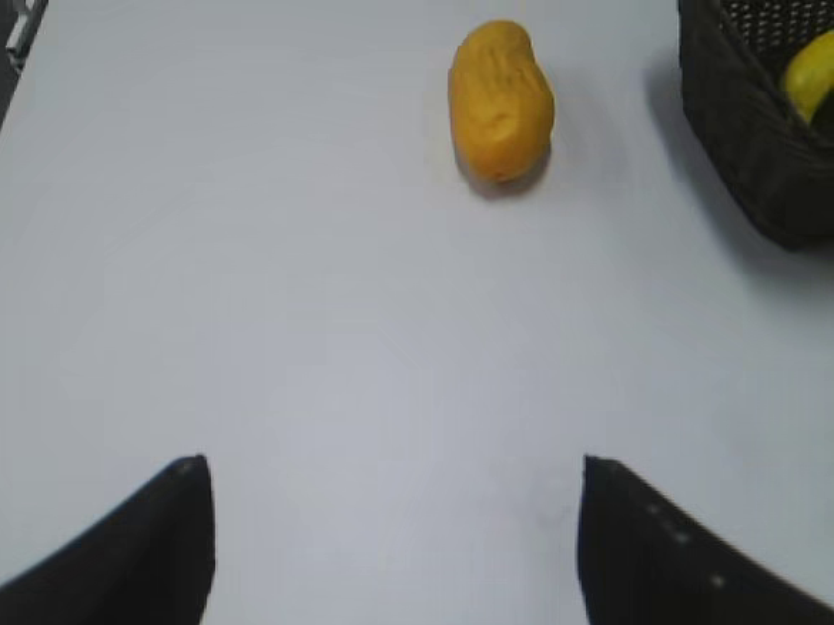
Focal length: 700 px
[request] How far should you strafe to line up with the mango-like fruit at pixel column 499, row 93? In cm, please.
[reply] 6.6 cm right, more or less.
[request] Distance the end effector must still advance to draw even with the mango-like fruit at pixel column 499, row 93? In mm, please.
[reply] Looks like 339 mm.
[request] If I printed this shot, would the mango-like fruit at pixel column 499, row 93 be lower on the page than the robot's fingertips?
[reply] No.
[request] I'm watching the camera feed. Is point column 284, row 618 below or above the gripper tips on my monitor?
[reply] Point column 284, row 618 appears below the gripper tips in the image.
